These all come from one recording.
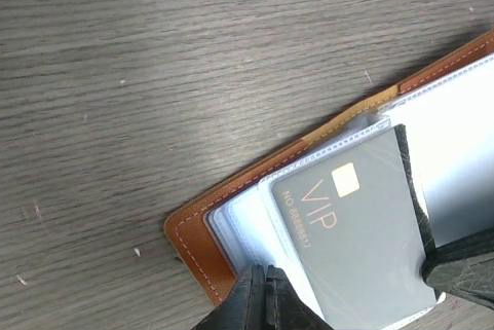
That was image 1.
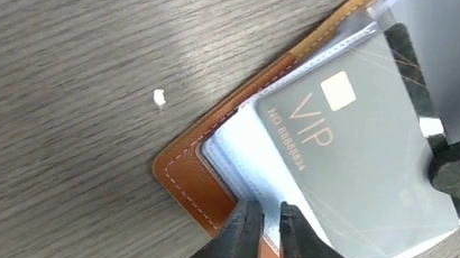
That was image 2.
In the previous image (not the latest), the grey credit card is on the right.
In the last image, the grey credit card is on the right.
